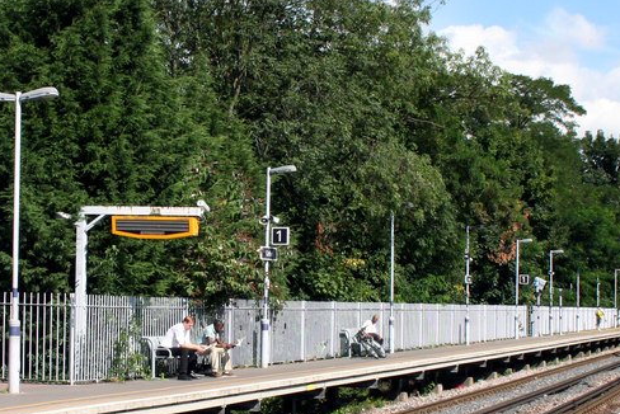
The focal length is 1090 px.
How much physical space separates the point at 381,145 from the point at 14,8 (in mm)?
17804

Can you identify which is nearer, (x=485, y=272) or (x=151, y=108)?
(x=151, y=108)

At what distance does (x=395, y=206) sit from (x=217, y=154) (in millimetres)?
12814

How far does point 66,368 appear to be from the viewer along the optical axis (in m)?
20.6

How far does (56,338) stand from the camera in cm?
2031

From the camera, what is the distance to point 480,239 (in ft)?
226

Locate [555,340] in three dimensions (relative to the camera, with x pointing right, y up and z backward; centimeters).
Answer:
(1140, -623, -5065)

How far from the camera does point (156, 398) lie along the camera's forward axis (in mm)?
15438

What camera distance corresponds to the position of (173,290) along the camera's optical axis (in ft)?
82.8

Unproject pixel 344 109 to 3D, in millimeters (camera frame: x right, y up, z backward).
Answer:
(1215, 3398, -38244)

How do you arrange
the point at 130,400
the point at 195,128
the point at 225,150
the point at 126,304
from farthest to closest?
the point at 225,150 → the point at 195,128 → the point at 126,304 → the point at 130,400

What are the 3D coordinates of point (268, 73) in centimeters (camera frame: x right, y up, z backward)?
(-144, 465, -3785)

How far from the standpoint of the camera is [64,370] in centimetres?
2041

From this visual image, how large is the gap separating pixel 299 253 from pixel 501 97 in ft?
115

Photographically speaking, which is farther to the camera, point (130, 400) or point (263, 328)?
point (263, 328)

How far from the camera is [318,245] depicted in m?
40.4

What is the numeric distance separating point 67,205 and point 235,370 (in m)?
5.41

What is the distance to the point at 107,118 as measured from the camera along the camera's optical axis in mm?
23038

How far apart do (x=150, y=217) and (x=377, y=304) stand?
1651cm

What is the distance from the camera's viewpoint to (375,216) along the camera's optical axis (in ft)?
130

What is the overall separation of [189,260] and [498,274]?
48.5m

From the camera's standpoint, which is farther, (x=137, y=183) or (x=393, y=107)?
(x=393, y=107)

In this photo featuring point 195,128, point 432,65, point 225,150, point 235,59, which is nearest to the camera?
point 195,128
